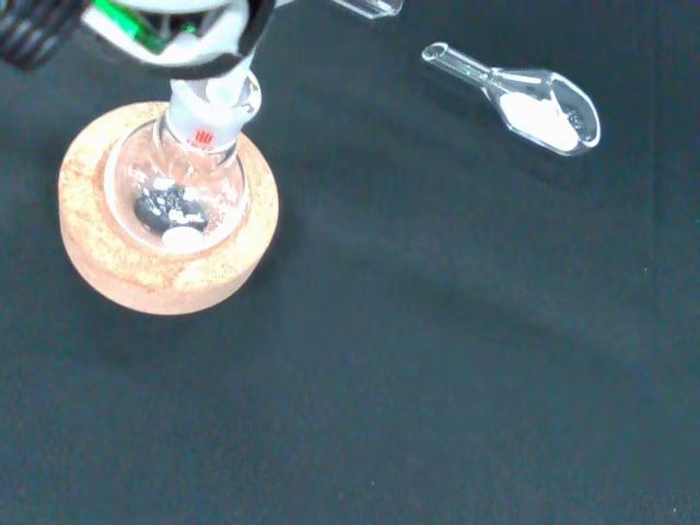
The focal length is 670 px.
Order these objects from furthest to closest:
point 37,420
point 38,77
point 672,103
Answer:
1. point 672,103
2. point 38,77
3. point 37,420

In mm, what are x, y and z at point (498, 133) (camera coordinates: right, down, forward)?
(77, -69, 358)

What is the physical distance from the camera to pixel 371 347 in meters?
0.287

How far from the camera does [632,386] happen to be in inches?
13.05

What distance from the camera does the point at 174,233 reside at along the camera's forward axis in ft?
0.781

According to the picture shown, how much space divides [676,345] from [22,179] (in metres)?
0.318

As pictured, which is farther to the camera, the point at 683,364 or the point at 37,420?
the point at 683,364

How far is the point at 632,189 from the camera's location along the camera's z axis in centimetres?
38.1

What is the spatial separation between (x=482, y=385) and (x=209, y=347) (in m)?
0.123

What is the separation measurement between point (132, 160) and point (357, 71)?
5.65 inches

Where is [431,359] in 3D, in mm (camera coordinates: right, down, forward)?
(35, 42, 295)

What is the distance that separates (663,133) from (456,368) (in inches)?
8.59

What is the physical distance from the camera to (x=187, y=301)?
0.816 ft

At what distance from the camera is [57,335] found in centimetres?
24.3

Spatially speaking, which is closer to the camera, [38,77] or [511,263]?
[38,77]

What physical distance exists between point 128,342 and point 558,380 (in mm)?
194

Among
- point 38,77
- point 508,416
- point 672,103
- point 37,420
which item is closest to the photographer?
point 37,420

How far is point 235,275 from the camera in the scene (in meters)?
0.246

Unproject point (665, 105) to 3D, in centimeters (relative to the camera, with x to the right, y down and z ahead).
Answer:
(19.3, -9.8, 41.8)

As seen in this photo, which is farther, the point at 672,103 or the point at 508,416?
the point at 672,103

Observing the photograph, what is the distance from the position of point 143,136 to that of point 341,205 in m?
0.102

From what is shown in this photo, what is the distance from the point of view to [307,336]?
0.278 metres

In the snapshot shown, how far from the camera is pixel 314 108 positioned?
1.048ft
